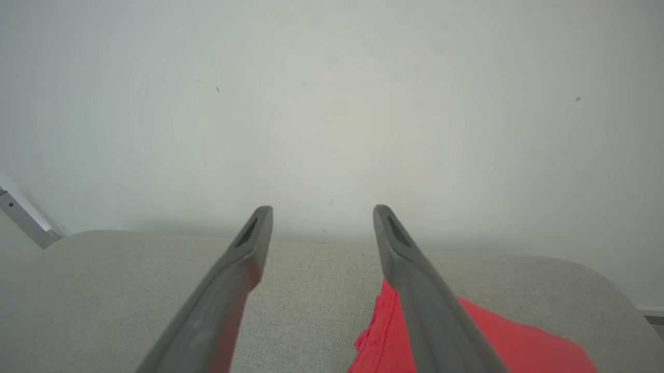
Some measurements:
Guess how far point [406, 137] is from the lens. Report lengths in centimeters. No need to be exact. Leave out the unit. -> 42
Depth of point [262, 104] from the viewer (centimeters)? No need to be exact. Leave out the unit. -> 44
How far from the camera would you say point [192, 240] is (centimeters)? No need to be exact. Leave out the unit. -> 47
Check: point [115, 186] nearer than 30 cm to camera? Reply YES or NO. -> NO
